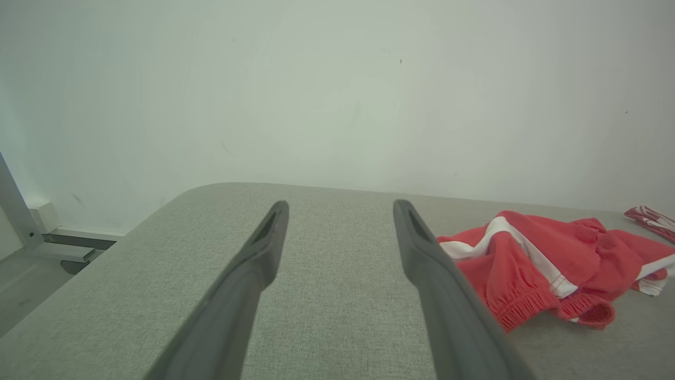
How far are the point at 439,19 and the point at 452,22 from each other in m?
0.029

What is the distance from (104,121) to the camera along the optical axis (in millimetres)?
602

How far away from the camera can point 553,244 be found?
25.1 cm

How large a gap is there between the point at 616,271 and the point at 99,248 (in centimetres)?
109.3

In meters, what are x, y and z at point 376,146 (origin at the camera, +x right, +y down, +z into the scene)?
(0.092, -0.133, 0.617)

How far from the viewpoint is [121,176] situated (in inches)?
25.99

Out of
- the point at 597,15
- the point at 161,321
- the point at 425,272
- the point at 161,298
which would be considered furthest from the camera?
the point at 597,15

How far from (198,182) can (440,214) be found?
595 mm

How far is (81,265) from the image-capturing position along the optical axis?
2.129 feet

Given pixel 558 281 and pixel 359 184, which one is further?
pixel 359 184

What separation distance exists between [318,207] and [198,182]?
0.429 meters

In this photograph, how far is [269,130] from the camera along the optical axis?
0.606 m

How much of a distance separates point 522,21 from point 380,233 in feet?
1.839

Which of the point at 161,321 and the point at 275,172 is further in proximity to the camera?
the point at 275,172

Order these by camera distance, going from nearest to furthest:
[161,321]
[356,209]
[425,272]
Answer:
1. [425,272]
2. [161,321]
3. [356,209]

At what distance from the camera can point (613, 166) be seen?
0.622 metres

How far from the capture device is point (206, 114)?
1.948 ft

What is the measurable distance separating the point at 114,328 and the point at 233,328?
0.242 metres

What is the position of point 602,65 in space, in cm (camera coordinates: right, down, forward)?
(59.6, -30.5, 53.4)

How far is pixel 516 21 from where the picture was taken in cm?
50.9

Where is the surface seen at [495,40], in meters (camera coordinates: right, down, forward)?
(0.335, -0.342, 0.524)

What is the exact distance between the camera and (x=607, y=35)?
510 millimetres

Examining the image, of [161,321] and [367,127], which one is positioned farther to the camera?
[367,127]
